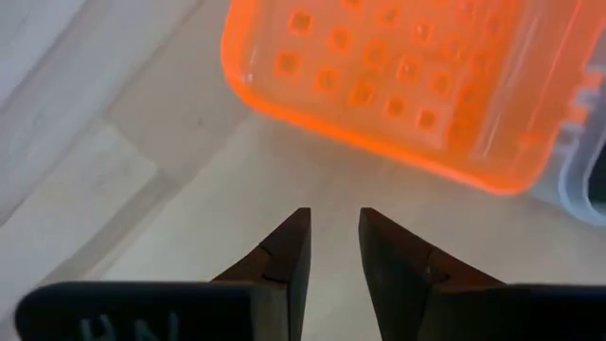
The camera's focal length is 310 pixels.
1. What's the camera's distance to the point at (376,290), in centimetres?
Around 9 centimetres.
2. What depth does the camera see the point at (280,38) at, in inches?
About 5 inches.
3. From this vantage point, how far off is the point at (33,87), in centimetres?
Maybe 13 centimetres.
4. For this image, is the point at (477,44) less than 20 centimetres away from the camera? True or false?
True
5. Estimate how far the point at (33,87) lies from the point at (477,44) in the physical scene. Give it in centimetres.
I get 20 centimetres.
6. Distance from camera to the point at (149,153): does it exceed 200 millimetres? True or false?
False
